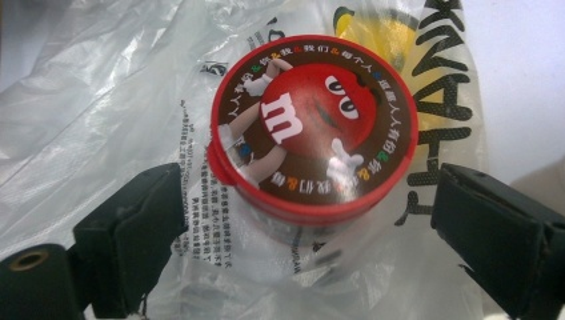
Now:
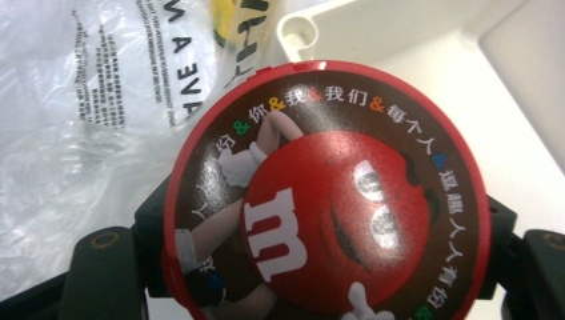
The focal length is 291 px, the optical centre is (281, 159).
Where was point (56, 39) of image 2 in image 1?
[159, 134]
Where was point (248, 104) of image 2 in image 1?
moved
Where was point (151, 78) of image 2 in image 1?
hidden
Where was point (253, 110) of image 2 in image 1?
moved
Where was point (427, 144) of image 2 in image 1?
moved
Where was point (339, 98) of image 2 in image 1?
moved
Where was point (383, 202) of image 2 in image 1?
moved
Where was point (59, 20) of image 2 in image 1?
[165, 112]
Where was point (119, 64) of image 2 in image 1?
hidden
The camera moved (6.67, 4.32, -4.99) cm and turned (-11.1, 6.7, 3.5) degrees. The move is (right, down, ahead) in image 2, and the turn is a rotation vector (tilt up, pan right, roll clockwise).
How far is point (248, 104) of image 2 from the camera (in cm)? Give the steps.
In image 1: it moved, so can't triangulate
Depth ≈ 5.6 cm
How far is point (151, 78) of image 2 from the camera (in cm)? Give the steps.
In image 1: hidden, so can't triangulate
Depth ≈ 20.3 cm
